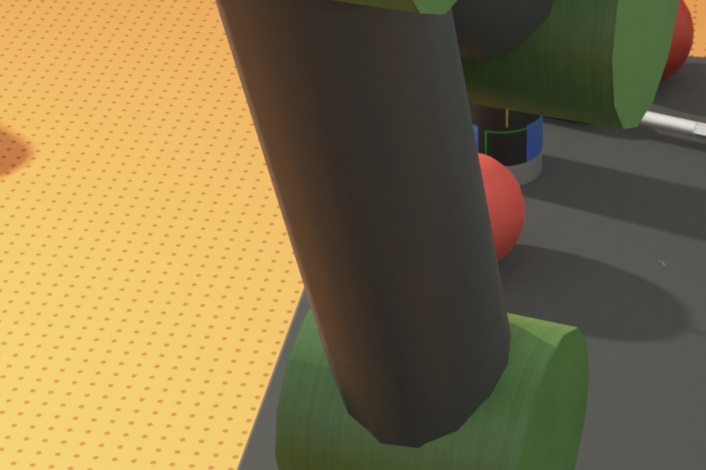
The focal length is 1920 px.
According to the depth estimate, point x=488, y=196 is 1.05 m from the camera.
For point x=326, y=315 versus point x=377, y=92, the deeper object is point x=326, y=315.
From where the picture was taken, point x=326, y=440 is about 0.76 m away.
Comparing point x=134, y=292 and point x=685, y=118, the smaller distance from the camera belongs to point x=685, y=118.
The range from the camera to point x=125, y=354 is 2.34 m.
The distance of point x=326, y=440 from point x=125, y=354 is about 1.60 m.
